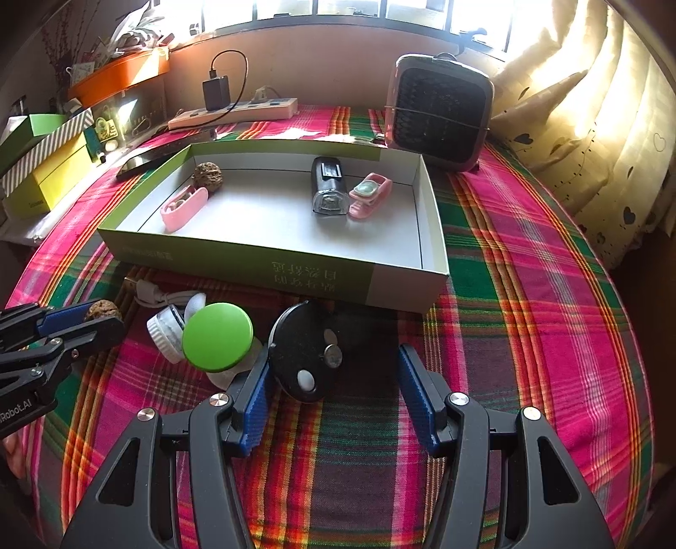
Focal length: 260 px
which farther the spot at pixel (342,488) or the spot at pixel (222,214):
spot at pixel (222,214)
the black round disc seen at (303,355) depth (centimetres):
10.2
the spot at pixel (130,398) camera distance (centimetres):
10.0
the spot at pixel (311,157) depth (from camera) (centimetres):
22.4
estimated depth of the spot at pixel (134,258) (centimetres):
14.7
